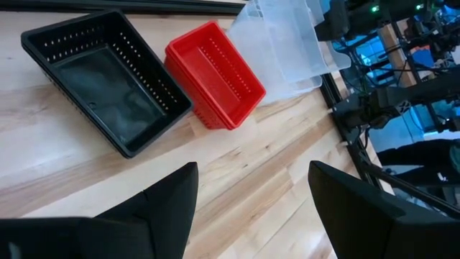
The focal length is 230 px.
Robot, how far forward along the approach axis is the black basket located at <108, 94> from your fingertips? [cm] 21.7 cm
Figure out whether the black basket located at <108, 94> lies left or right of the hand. left
